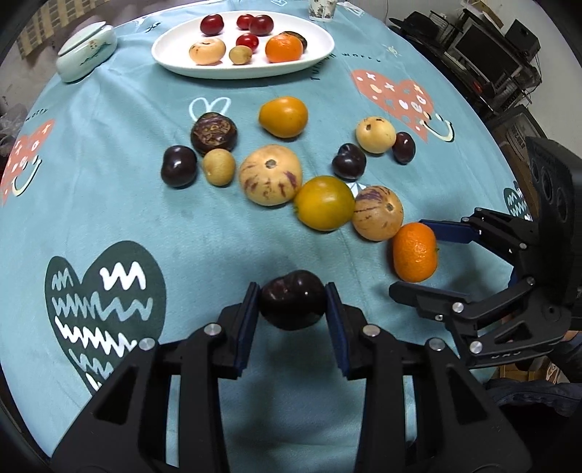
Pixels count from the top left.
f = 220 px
**Question:** From the camera, how far is the orange at (415, 251)? Give it in inches. Leave out the unit.
**Answer:** 5.4

**Question:** how much behind the dark plum at (293, 305) is the small brown fruit at (218, 167)
Give it in inches. Leave out the unit.
**Answer:** 1.8

**Question:** If I'm looking through this camera, how far away is the desk at (108, 203)? Give it in inches. Leave out the unit.
**Answer:** 5.6

**Question:** How far apart are the desk at (108, 203) and the dark plum at (293, 305) in real space, point to point? Give it in inches. Leave out the unit.
**Answer:** 6.7

**Question:** For this image, determine the depth of pixel (147, 237). Give it in inches. Leave out the unit.
**Answer:** 5.6

